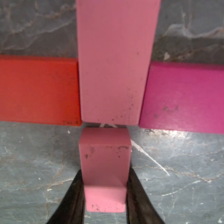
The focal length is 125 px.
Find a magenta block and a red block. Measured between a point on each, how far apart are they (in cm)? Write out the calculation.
Magenta block: pixel (208, 99), depth ≈ 5.3 cm
Red block: pixel (14, 89), depth ≈ 5.6 cm
Offset across the image ≈ 8.6 cm
Depth offset = 5.6 - 5.3 = 0.3 cm
Straight-line distance = sqrt(offset across the image^2 + depth offset^2) = sqrt(8.6^2 + 0.3^2) = 8.6 cm
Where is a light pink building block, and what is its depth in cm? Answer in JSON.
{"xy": [104, 158], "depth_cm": 6.9}
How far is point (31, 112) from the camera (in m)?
0.061
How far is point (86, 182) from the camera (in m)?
0.077
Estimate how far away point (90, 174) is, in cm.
7.4
